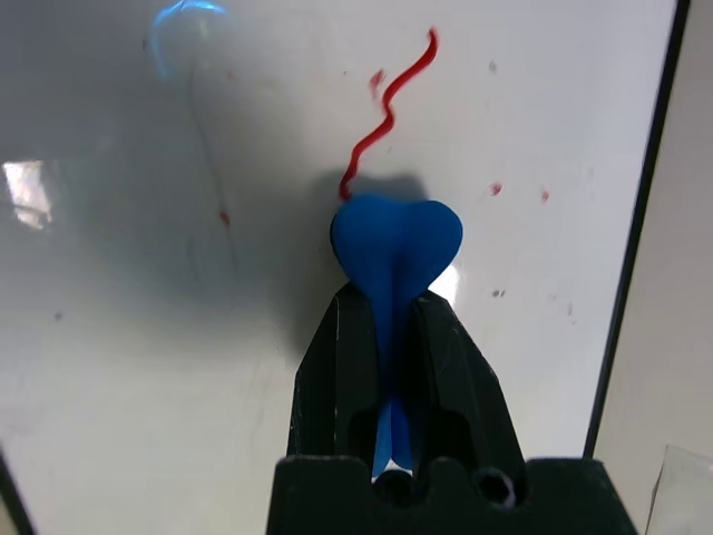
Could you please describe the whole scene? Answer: A black gripper holds a soft-looking blue object above a shiny white surface with a dark edge. A wavy red line is drawn just beyond the blue object, and small specks and smudges are scattered around it. Bright reflections show on the surface.
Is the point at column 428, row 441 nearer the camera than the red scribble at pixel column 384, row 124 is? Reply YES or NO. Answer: YES.
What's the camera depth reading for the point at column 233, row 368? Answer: 127 mm.
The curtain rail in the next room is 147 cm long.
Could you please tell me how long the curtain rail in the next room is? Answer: 147 cm
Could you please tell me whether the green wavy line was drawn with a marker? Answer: The wavy line is red, not green.
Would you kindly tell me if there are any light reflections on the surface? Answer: Yes, there are bright reflections on the surface.
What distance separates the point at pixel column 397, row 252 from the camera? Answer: 112 mm.
